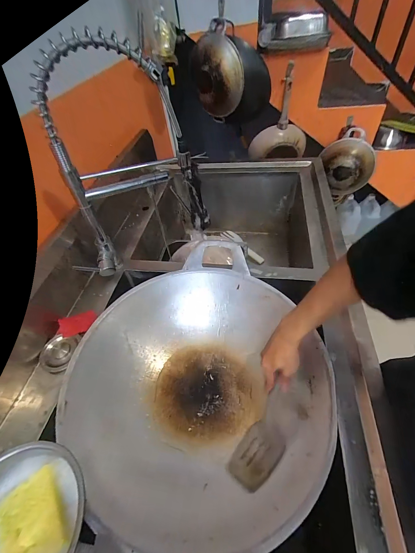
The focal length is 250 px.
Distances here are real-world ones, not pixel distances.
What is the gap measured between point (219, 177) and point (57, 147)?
2.205ft

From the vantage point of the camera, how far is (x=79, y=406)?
18.84 inches

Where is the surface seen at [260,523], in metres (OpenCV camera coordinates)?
(0.075, 0.355, 0.354)

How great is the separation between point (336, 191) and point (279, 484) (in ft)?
4.537

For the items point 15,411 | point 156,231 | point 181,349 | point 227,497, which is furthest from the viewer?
point 156,231

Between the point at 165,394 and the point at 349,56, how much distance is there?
2.326m

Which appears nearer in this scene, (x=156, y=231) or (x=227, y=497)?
(x=227, y=497)

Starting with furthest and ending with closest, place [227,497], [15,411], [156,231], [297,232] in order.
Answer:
[297,232], [156,231], [15,411], [227,497]

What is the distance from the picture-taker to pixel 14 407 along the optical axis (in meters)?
0.478

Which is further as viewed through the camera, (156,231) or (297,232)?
(297,232)

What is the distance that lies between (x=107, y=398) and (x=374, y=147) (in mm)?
1645

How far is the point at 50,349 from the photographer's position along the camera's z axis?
51.7cm

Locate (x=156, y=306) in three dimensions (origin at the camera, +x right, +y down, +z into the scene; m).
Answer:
(-0.132, 0.079, 0.643)

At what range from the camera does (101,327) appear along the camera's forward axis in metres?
0.575

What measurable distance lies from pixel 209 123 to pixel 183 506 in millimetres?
1593

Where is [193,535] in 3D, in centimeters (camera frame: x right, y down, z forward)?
(-2.1, 38.0, 36.1)

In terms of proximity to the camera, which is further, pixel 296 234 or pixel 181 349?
pixel 296 234

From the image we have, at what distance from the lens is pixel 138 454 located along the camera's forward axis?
18.49 inches

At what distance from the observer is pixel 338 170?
1257 mm

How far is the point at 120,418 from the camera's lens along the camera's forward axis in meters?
0.511

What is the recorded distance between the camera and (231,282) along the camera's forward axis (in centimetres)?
63.0

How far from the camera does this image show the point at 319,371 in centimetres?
47.9

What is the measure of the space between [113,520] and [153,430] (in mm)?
170
